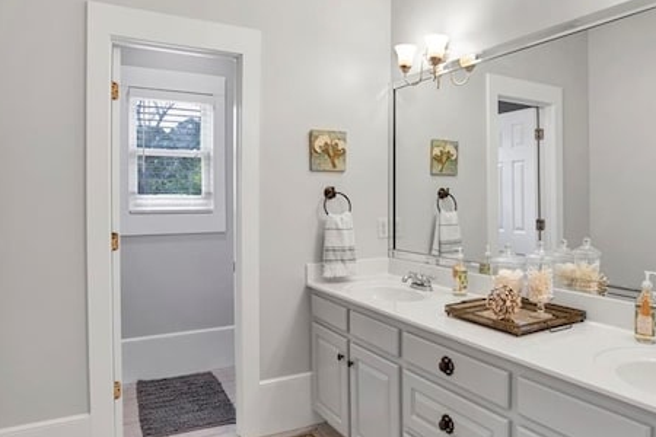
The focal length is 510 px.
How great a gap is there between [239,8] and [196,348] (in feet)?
8.11

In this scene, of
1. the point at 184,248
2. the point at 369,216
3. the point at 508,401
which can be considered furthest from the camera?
the point at 184,248

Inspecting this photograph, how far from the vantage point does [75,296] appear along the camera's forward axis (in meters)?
2.42

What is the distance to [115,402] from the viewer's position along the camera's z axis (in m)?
2.57

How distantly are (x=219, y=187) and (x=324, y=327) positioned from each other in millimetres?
1659

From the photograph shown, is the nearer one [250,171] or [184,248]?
[250,171]

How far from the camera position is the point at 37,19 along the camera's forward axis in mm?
2289

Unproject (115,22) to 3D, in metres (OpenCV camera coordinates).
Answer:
(-0.98, -0.92, 2.40)

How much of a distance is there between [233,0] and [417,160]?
1.31m

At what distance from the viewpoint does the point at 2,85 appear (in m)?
2.24

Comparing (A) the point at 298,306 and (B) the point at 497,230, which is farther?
(A) the point at 298,306

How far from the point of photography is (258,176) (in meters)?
2.72

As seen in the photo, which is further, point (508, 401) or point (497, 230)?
point (497, 230)

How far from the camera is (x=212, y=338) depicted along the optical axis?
3953 mm

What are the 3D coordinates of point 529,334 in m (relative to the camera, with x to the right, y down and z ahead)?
(0.70, 0.40, 1.73)

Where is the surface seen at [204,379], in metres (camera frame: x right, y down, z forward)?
(-0.86, 1.14, 3.71)

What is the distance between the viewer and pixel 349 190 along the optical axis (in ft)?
9.74

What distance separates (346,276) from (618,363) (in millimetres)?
1569

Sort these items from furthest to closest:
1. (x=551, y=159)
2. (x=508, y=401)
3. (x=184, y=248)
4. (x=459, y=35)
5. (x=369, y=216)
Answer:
1. (x=184, y=248)
2. (x=369, y=216)
3. (x=459, y=35)
4. (x=551, y=159)
5. (x=508, y=401)

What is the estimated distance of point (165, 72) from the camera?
3.68 metres

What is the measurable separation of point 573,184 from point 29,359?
8.03 feet

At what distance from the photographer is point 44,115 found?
91.3 inches

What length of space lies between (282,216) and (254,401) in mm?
995
